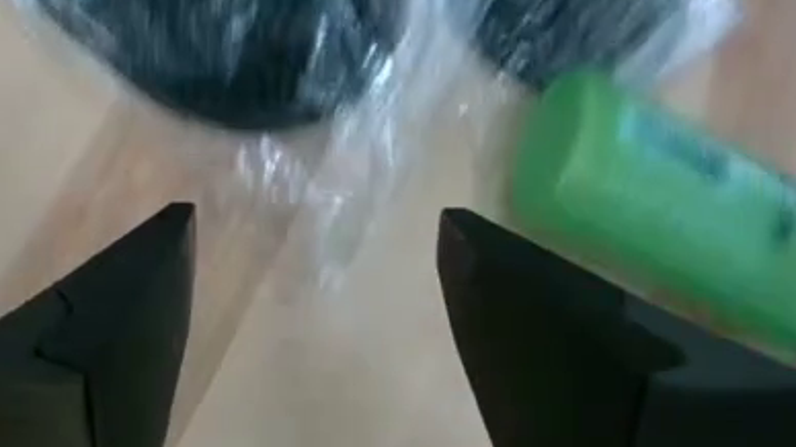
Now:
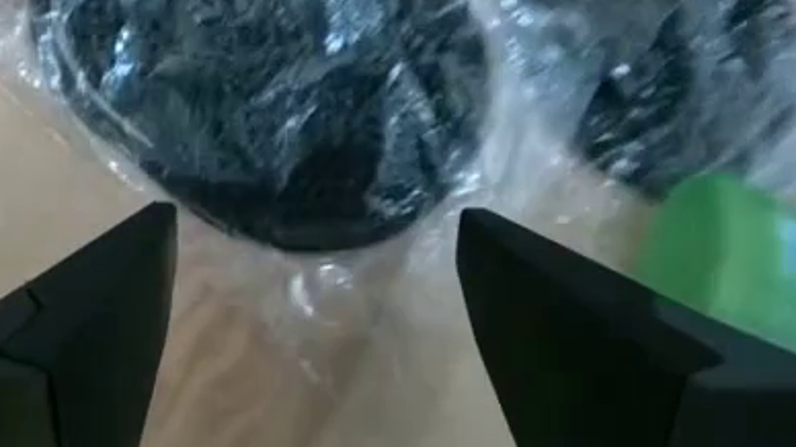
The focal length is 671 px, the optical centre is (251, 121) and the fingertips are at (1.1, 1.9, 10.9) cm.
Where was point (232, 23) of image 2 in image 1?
out of view
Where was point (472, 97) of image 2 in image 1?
[389, 2]
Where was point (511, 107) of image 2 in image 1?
[423, 11]
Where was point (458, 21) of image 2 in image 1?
out of view
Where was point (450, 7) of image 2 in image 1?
out of view
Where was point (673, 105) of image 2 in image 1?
[558, 13]
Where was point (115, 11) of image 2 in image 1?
out of view
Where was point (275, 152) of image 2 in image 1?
[223, 48]
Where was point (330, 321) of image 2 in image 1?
[269, 187]
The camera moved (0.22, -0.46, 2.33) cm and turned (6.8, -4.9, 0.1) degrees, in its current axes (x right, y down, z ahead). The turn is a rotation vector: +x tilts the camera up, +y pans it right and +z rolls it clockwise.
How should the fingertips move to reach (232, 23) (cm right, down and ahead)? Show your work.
In image 1: out of view, so can't triangulate
Depth ≈ 13.0 cm
Right of the camera = (x − centre x) × depth / focal length = (232 − 251) × 13.0 / 671 = -0.4 cm
Down from the camera = (y − centre y) × depth / focal length = (23 − 121) × 13.0 / 671 = -1.9 cm
From the fingertips = (right, down, depth) − fingertips = (-0.4, -1.9, 13.0) − (1.1, 1.9, 10.9) = (-1.5, -3.8, 2.1) cm
Between the fingers? no
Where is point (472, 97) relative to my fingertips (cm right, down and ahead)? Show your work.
In image 1: (389, 2)
Lens distortion: small
Without the rotation = (389, 2) rotated by (-6.8, 4.9, -0.1) degrees = (448, 81)
Shift in x = 448 − 472 = -24 px
Pixels from centre = 448 − 251 = 197 px
Depth = (focal length × move right − pixels from centre × move ahead) / shift = (671 × 0.22 − 197 × 2.33) / (-24) = (147.62 − 459.01) / (-24) = -311.39 / (-24) = 13.0 cm
Right of the camera = (x − centre x) × depth / focal length = (472 − 251) × 13.0 / 671 = 4.3 cm
Down from the camera = (y − centre y) × depth / focal length = (97 − 121) × 13.0 / 671 = -0.5 cm
From the fingertips = (right, down, depth) − fingertips = (4.3, -0.5, 13.0) − (1.1, 1.9, 10.9) = (3.2, -2.4, 2.1) cm
Between the fingers? no
